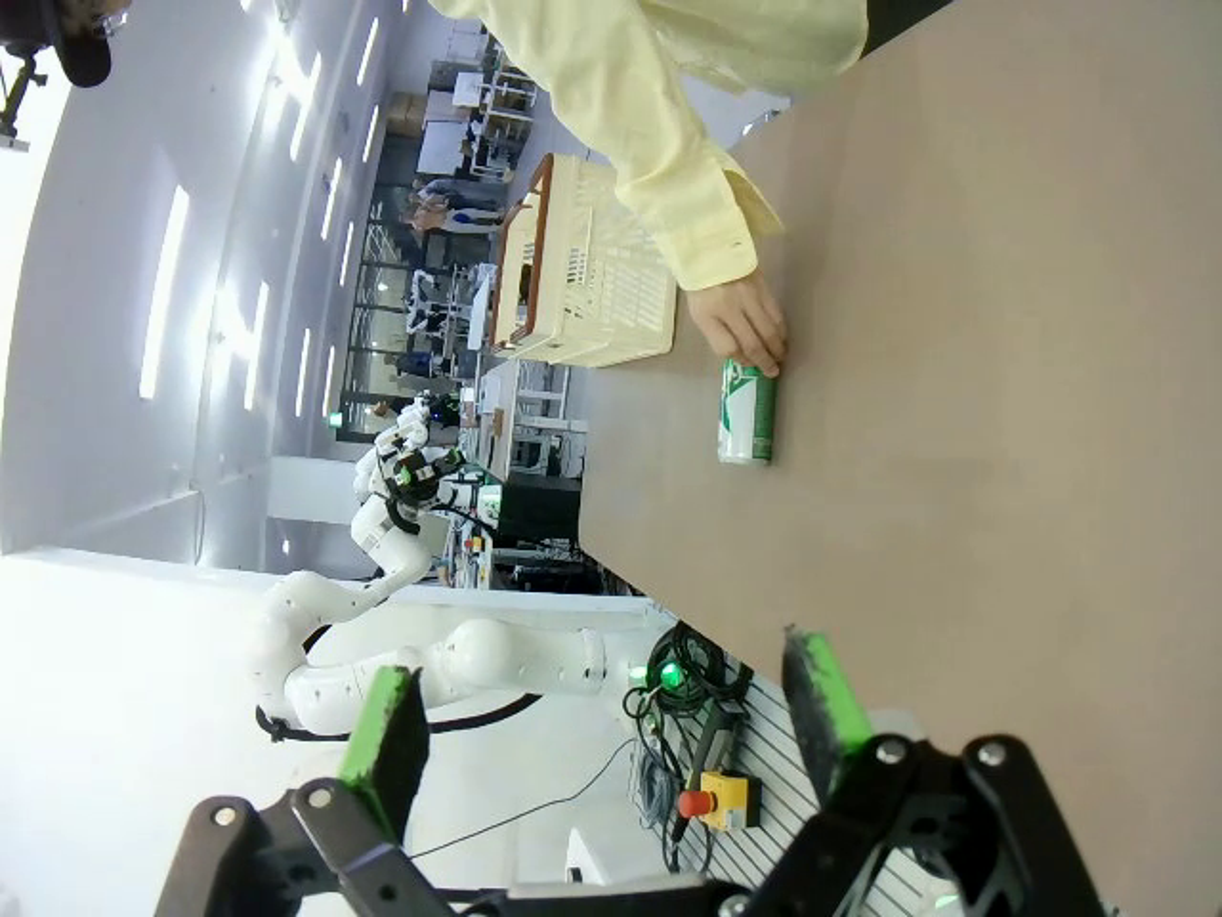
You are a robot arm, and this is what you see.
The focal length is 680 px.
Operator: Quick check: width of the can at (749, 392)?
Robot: 5.4cm
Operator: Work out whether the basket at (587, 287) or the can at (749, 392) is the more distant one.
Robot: the basket
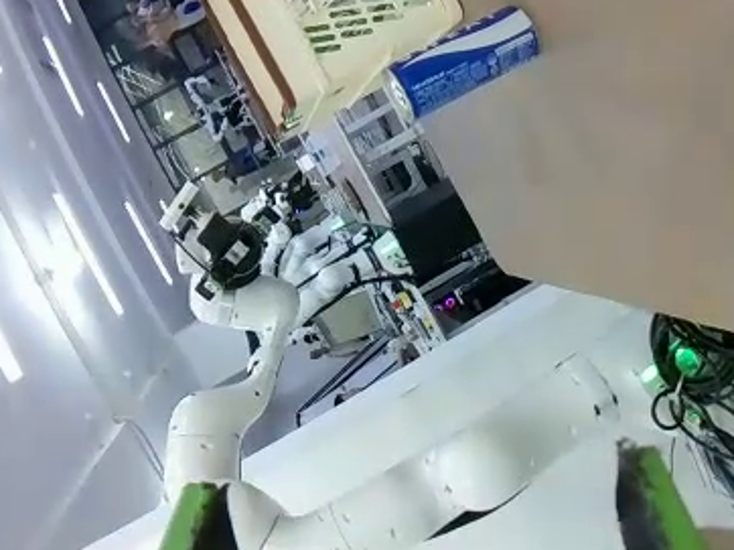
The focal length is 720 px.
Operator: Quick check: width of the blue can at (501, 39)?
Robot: 4.8cm
